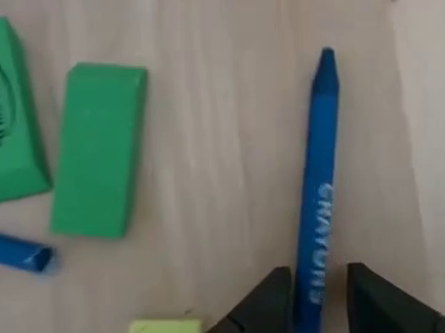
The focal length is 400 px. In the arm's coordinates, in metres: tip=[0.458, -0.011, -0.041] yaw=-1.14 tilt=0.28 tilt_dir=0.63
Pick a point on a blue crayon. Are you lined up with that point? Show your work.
Blue crayon: at (311, 212)
Spot straight below the gripper: (315, 281)
Offset right in the picture ≈ -0.002 m
Offset up in the picture ≈ 0.020 m
Picture right, in the arm's axes = (cos(yaw), sin(yaw)) = (cos(-1.14), sin(-1.14)) = (0.418, -0.909)
Picture up, in the arm's axes = (-sin(yaw), cos(yaw)) = (0.909, 0.418)
Move = offset right · picture right + offset up · picture up = -0.002 · (0.418, -0.909) + 0.020 · (0.909, 0.418) = (0.017, 0.010) m
New position = tip + move = (0.458, -0.011) + (0.017, 0.010) = (0.475, -0.001) m
Distance to move = √(0.017² + 0.010²) = 0.01972 m
Lined up (within 0.02 m)? 0.01972 < 0.02, so yes
